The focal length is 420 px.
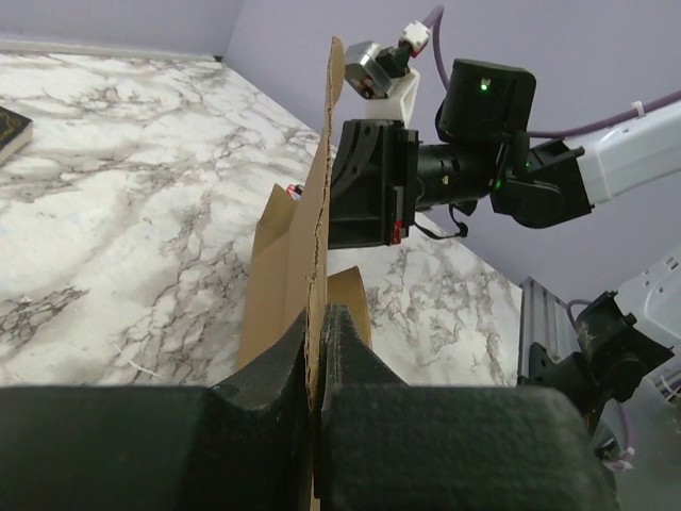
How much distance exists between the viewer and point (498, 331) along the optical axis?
1.920 feet

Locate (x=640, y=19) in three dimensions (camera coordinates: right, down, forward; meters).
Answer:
(0.416, -0.339, 0.581)

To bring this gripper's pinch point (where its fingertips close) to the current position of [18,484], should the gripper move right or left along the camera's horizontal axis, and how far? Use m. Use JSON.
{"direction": "left", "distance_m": 0.016}

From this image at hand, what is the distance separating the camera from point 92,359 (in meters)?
0.270

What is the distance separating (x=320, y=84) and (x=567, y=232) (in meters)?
0.525

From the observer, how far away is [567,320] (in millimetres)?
734

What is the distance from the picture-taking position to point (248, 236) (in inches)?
17.64

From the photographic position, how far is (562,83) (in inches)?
25.36

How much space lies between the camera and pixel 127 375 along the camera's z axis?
27.5 cm

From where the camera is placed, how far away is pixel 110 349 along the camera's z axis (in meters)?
0.281

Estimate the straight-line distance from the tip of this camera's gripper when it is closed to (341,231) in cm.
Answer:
19.7

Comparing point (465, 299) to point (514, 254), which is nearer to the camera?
point (465, 299)

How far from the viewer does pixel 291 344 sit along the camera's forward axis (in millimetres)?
103

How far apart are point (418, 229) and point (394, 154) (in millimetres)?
377

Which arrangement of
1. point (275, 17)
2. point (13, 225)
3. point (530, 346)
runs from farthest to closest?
point (275, 17) → point (530, 346) → point (13, 225)

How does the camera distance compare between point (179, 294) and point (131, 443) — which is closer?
point (131, 443)

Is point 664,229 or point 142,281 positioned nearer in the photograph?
point 142,281

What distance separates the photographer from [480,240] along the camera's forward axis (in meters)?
0.785

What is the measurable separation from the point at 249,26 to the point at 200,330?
0.699m

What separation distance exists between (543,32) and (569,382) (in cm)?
51.4

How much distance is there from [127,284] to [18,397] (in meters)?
0.326

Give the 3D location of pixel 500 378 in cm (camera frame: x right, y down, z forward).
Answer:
(18.9, 14.2, 50.2)

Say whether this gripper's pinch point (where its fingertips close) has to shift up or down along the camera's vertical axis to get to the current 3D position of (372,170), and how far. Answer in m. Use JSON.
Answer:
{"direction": "up", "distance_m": 0.090}

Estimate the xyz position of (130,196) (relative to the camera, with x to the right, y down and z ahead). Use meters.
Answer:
(-0.206, -0.062, 0.399)

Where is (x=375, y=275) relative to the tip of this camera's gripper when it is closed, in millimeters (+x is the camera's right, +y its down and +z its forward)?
(46, -1, 375)

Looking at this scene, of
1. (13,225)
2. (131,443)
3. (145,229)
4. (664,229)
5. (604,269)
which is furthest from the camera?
(604,269)

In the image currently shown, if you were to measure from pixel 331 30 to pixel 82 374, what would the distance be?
704 mm
